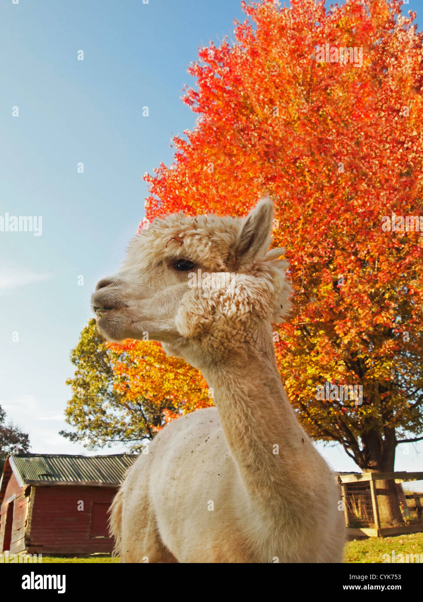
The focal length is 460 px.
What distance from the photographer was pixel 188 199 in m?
12.0

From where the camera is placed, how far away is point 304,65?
13.4m

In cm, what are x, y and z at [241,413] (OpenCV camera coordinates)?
(17, 63, 260)

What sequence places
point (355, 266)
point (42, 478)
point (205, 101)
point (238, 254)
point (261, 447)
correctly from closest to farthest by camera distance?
point (261, 447)
point (238, 254)
point (355, 266)
point (205, 101)
point (42, 478)

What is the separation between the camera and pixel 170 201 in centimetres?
1277

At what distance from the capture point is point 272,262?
10.3 ft

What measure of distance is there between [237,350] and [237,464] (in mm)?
649

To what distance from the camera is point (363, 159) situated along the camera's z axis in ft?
38.0

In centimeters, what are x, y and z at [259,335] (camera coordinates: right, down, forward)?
(29, 21, 283)

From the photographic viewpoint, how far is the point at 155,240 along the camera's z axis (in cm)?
308

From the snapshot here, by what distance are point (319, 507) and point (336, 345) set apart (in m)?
9.31

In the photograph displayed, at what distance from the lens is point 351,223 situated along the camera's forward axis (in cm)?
1131

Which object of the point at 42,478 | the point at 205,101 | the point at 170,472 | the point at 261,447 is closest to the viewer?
the point at 261,447

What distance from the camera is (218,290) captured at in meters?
2.80

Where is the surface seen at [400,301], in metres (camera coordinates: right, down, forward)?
(4.66, 0.01, 11.42)

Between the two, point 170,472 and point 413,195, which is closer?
point 170,472

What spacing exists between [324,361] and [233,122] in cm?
777

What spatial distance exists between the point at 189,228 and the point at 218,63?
1459 cm

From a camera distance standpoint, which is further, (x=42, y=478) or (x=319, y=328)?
(x=42, y=478)

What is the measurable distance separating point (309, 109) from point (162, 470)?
11396mm

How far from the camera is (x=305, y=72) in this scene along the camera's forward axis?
13531 millimetres

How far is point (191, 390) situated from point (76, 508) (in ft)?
40.4

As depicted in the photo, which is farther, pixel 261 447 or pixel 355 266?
pixel 355 266
